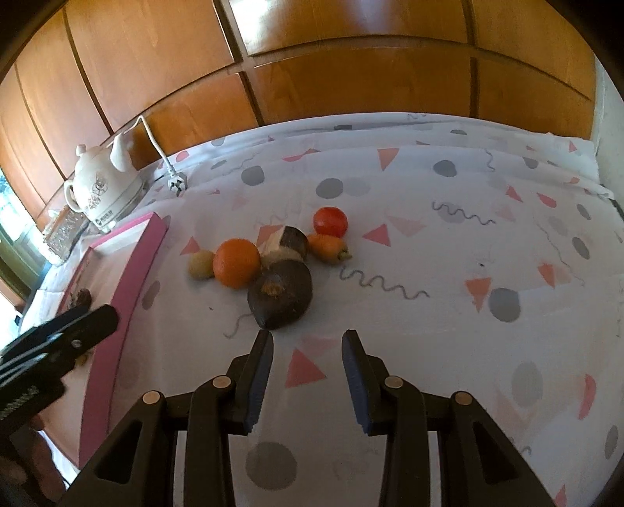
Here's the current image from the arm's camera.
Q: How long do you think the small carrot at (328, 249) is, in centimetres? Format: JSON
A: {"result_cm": 3.1}
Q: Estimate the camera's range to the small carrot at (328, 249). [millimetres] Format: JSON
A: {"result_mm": 179}
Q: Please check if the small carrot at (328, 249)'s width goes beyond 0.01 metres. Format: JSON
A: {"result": true}
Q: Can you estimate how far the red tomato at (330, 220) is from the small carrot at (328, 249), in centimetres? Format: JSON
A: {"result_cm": 2.8}
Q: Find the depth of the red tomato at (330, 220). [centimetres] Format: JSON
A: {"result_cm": 19.3}
